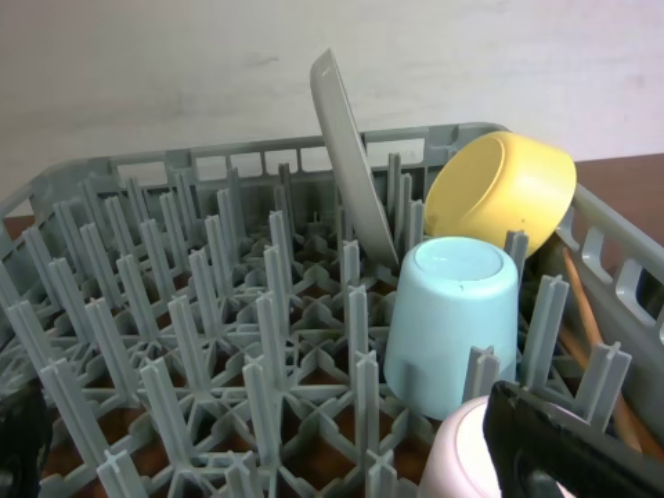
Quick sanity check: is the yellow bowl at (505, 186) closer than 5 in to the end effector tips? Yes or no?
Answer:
No.
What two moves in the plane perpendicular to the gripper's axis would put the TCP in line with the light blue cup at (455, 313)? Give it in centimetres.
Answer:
Right by 9 cm, down by 5 cm.
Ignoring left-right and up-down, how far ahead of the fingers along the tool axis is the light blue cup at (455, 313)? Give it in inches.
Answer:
~5 in.
